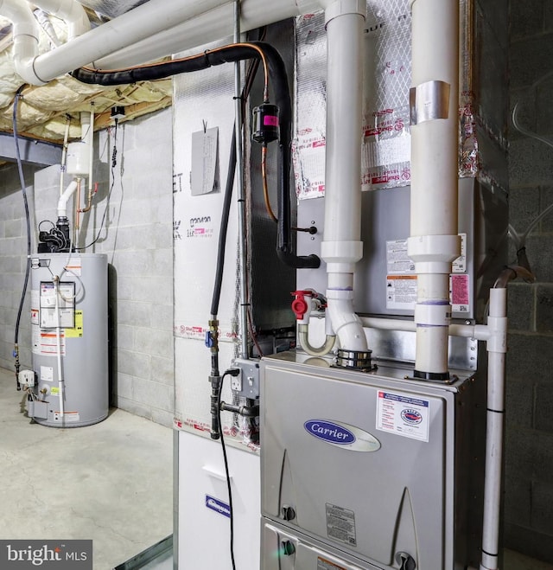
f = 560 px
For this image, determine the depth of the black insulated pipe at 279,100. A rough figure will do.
140 cm
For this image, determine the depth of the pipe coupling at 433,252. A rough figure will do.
114 cm
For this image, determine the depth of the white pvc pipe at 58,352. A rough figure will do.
326 cm
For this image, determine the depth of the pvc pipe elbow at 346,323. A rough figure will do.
129 cm
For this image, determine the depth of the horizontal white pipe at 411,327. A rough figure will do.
124 cm
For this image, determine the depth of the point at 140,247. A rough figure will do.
339 cm
